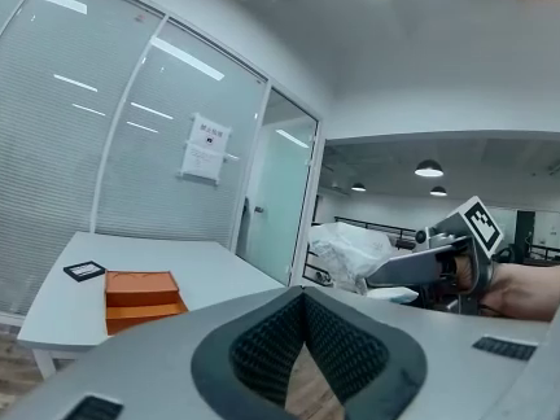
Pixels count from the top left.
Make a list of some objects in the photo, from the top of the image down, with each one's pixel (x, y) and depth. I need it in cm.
1. white paper sign: [205, 132], 141.5 cm
2. white paper sign: [198, 161], 139.9 cm

